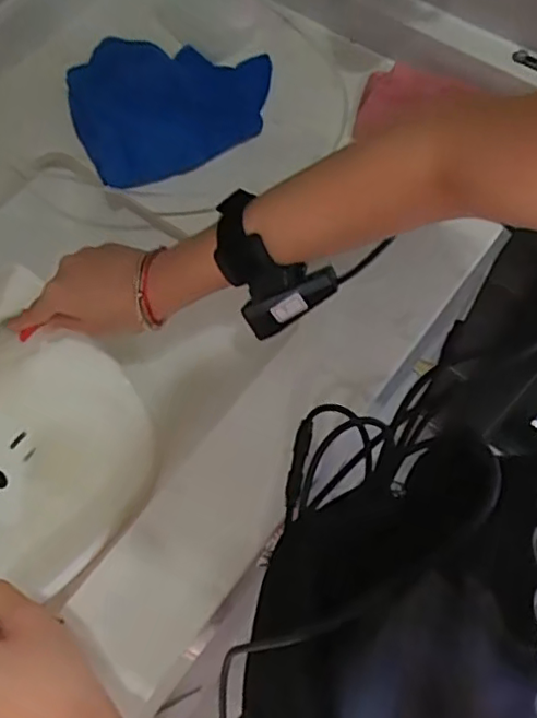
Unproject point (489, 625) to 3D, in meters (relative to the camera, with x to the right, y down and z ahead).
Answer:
(0.075, 0.090, 0.229)

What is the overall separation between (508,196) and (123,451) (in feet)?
1.357

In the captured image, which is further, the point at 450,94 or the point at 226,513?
the point at 450,94

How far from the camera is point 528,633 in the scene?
0.705ft

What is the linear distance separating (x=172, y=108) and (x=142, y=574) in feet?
1.264

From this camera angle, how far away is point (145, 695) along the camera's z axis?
0.435 meters

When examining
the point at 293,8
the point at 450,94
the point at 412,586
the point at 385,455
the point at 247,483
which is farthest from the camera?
the point at 293,8

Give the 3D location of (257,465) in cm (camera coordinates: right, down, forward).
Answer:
(-0.9, 7.8, 49.5)

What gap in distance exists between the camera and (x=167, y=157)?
578 mm

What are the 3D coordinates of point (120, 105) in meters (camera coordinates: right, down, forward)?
(-0.132, -0.227, 0.577)

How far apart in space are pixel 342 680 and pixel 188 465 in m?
0.191

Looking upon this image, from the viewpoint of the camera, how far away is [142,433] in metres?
0.610

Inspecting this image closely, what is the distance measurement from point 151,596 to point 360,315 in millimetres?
264

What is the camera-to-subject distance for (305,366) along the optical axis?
52.2cm

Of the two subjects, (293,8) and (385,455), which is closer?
(385,455)

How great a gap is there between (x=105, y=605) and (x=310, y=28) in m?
0.572

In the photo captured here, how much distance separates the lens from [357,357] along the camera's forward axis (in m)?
0.527

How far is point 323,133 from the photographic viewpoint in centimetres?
61.7

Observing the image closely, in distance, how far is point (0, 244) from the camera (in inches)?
28.18

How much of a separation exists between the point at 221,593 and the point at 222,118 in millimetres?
398

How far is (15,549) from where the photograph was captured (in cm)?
55.1

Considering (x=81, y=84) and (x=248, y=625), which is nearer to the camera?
(x=248, y=625)

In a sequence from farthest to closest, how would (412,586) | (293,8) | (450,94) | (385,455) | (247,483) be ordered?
(293,8), (450,94), (247,483), (385,455), (412,586)
